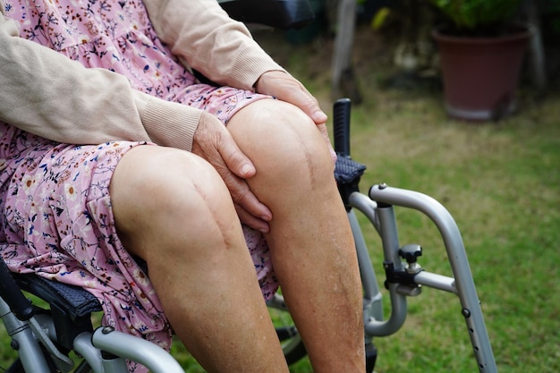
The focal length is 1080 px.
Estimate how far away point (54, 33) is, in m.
1.598
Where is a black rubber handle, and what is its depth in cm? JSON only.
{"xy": [342, 126], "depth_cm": 174.9}
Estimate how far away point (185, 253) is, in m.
1.344
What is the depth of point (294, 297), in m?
1.487
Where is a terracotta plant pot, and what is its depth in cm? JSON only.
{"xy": [481, 73], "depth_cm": 331.2}
